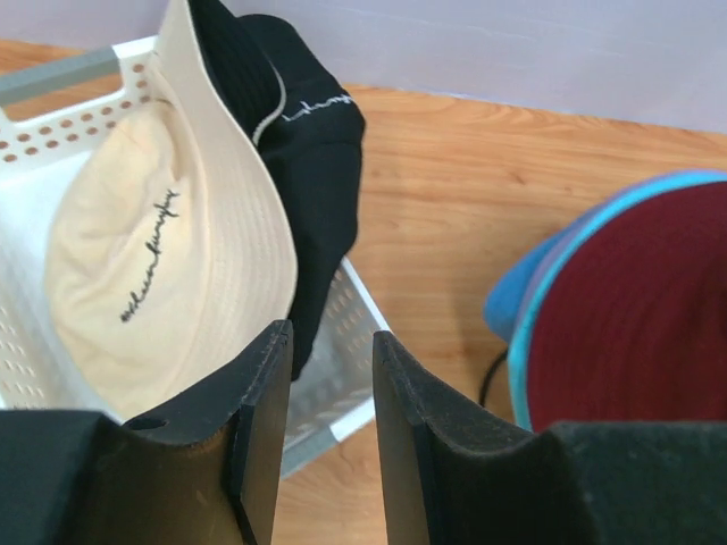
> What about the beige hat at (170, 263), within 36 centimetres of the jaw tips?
yep
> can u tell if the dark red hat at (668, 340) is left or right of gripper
right
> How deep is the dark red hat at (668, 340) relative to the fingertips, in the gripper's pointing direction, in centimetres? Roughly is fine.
6
